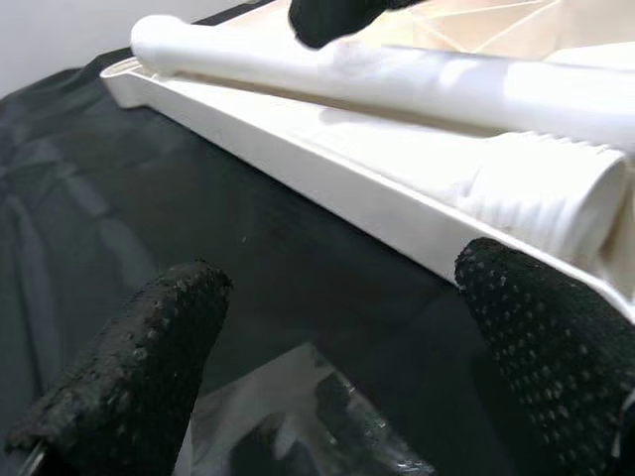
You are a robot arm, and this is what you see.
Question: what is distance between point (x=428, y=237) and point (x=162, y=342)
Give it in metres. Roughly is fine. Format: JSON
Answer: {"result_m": 0.11}

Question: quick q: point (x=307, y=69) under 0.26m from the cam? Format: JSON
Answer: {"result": true}

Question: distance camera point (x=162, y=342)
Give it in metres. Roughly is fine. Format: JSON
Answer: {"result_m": 0.07}

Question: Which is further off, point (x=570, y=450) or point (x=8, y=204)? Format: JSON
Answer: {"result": "point (x=8, y=204)"}

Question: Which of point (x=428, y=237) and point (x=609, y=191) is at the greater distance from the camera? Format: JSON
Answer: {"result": "point (x=428, y=237)"}

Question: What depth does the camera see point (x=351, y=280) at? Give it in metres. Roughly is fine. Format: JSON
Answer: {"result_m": 0.17}

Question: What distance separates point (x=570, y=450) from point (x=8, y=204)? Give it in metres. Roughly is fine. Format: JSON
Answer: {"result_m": 0.35}

